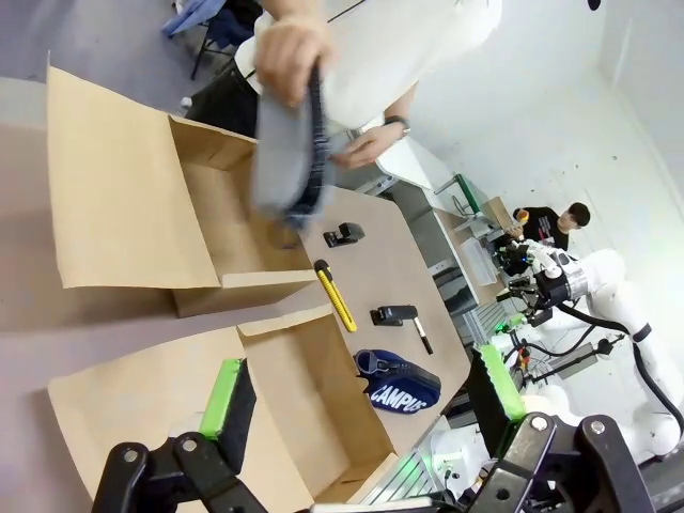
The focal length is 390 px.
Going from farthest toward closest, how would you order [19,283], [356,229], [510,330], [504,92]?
[504,92], [510,330], [356,229], [19,283]

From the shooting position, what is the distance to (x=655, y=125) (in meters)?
2.381

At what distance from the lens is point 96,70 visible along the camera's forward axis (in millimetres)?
1433

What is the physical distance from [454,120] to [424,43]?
2475 mm

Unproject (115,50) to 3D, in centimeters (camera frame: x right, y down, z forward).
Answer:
(-119.1, -111.4, 158.4)

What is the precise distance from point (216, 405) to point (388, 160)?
1437mm

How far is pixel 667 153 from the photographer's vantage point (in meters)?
2.385

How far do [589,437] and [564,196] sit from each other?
3.521m

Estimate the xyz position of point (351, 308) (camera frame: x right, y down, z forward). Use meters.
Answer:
(0.018, 0.089, 0.742)

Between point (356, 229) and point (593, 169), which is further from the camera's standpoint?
point (593, 169)

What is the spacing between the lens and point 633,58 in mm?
2170

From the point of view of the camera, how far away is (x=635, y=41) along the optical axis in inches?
78.80

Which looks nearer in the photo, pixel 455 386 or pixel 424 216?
pixel 455 386

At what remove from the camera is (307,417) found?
1.697 ft

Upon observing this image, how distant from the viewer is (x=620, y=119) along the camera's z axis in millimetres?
2679

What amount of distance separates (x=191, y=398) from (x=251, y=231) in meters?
0.338

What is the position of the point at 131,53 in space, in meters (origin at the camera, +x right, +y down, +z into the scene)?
(-1.140, -1.131, 1.677)

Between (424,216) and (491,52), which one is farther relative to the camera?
(424,216)

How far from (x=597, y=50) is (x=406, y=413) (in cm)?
344.8

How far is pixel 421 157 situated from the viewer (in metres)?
2.194

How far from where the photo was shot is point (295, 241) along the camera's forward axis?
1.842 ft

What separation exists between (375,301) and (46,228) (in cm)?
64.7

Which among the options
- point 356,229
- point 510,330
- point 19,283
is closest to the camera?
point 19,283
